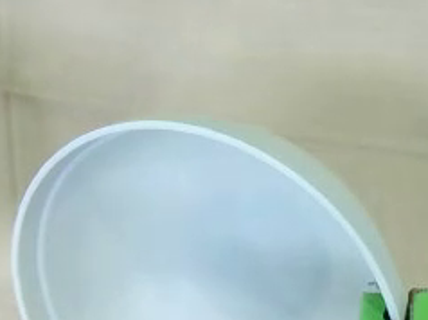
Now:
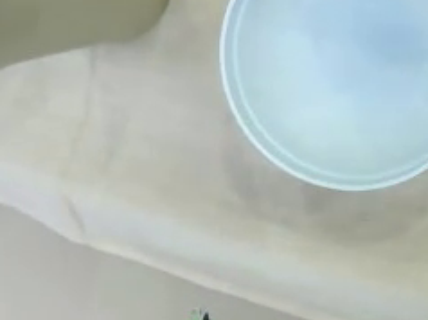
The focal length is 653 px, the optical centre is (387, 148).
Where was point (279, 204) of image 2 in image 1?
out of view
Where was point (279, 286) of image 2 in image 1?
out of view
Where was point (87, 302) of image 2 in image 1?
out of view
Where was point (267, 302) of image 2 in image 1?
out of view
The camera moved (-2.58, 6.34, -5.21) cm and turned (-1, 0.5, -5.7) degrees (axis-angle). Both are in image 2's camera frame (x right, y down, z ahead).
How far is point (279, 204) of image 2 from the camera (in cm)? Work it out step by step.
In image 1: out of view, so can't triangulate
Depth ≈ 33.7 cm
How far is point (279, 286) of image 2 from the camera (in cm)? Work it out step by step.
In image 1: out of view, so can't triangulate
Depth ≈ 35.7 cm
